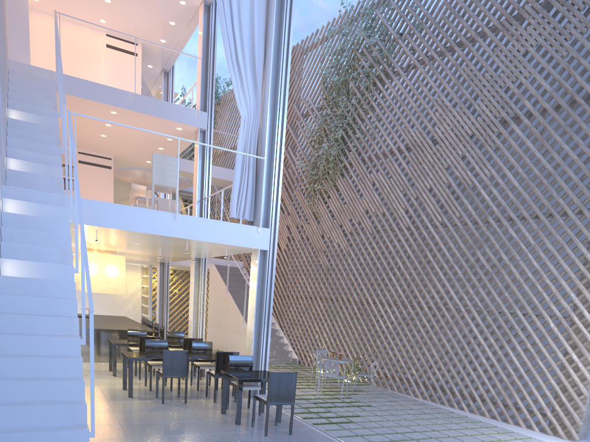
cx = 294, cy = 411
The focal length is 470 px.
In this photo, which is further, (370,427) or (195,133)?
(195,133)

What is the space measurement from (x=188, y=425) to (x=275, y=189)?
202cm

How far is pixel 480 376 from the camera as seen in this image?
428 cm

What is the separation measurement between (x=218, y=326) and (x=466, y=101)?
14.3ft

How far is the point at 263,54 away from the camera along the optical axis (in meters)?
3.54

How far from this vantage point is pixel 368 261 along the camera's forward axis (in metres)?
5.31

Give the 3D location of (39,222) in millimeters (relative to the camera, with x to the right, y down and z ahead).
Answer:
(-1552, -1149, 2879)

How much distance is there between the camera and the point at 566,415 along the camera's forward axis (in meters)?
3.68

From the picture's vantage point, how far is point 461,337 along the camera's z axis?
436 centimetres

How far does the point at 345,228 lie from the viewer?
5.59 m

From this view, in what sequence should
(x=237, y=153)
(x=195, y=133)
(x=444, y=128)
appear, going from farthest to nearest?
(x=195, y=133)
(x=444, y=128)
(x=237, y=153)

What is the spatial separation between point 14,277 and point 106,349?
110 inches

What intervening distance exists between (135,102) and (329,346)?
3.29 meters

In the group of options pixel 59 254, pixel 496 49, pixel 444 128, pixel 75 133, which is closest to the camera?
pixel 59 254

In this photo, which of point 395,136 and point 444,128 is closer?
point 444,128

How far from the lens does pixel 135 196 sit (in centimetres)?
425

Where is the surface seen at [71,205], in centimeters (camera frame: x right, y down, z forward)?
(-144, -132, 304)

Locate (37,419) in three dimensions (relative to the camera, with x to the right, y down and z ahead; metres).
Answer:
(-1.15, 0.04, 2.12)

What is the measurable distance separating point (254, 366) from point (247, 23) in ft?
8.31

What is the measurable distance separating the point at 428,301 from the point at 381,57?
2681 mm

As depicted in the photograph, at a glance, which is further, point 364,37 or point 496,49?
point 364,37

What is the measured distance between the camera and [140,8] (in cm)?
505

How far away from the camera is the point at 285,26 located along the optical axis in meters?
3.47
